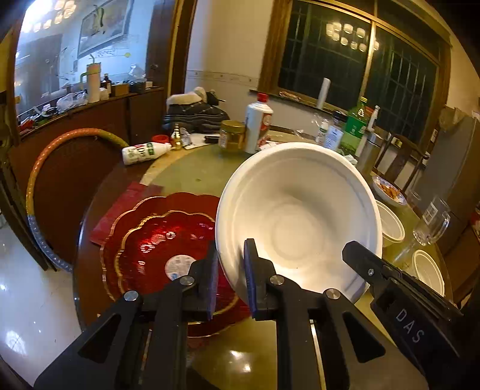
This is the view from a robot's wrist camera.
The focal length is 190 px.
Q1. When the wrist drifts left in the image from above the green bottle at pixel x=355, y=125, is it going toward or away from the jar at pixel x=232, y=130?
A1. Toward.

Q2. Suppose the picture is mirrored left-to-right. Is the jar then to the right or left of the green bottle at pixel x=355, y=125?
A2. Right.

